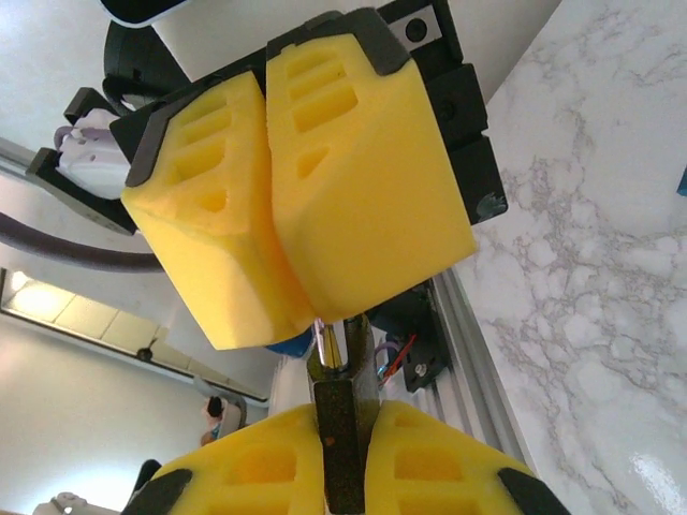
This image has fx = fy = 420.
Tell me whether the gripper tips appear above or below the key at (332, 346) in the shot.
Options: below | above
below
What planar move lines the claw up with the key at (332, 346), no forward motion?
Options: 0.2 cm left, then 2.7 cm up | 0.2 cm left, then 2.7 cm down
0.2 cm left, then 2.7 cm up
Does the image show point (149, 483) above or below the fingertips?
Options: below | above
below
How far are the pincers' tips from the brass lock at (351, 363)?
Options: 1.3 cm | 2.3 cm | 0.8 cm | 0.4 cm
2.3 cm
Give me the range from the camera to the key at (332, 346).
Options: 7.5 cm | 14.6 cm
7.5 cm
